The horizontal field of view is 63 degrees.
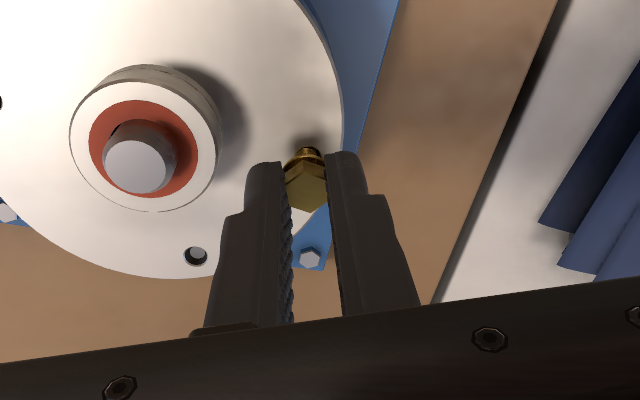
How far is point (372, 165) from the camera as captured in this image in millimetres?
237

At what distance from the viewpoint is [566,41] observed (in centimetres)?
21.3

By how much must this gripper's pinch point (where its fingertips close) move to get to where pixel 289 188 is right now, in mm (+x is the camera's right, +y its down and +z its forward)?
(-5, 1, -7)

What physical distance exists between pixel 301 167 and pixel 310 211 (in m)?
0.014

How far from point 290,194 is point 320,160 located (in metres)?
0.015

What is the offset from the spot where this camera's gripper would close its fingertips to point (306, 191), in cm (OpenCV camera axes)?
(0.0, 0.2, -0.6)

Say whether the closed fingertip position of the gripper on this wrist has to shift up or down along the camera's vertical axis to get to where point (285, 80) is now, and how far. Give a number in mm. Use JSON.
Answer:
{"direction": "up", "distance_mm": 33}

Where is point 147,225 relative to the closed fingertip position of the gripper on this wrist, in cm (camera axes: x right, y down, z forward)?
(-5.8, 1.4, 2.5)

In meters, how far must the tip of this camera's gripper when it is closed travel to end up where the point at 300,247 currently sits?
0.086

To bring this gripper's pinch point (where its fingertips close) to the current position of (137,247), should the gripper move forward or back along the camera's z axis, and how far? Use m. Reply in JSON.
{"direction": "forward", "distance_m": 0.029}

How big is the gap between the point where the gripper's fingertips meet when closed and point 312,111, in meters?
0.025

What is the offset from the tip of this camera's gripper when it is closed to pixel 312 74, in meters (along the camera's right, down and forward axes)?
(0.002, -0.035, 0.000)

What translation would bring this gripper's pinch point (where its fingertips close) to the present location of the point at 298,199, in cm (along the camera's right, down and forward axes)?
(-0.2, 0.5, -0.5)

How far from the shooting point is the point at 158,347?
77 mm

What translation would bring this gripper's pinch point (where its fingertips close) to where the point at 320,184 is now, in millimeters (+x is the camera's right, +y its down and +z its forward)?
(4, 0, -7)

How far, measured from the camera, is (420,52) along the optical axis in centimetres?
21.2

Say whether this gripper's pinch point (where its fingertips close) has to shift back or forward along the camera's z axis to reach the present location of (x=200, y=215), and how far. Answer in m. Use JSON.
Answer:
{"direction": "forward", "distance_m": 0.024}

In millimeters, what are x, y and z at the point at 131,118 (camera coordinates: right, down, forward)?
(-55, -24, 151)

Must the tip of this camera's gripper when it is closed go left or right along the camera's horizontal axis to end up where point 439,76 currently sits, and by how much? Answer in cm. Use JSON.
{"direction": "right", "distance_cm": 5.4}
